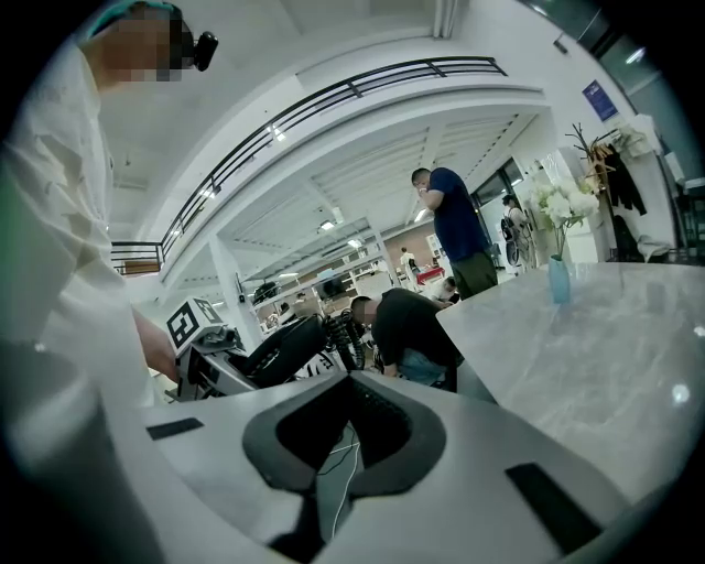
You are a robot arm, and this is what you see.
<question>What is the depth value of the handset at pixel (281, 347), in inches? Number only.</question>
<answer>7.6</answer>
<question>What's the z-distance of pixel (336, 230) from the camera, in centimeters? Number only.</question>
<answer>173.0</answer>
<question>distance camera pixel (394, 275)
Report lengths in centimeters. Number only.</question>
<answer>157.9</answer>
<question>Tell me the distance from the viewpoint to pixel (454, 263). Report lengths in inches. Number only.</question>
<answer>42.1</answer>
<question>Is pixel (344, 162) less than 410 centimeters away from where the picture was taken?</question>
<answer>yes</answer>
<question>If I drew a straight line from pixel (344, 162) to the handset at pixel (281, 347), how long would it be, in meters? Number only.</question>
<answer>2.589</answer>
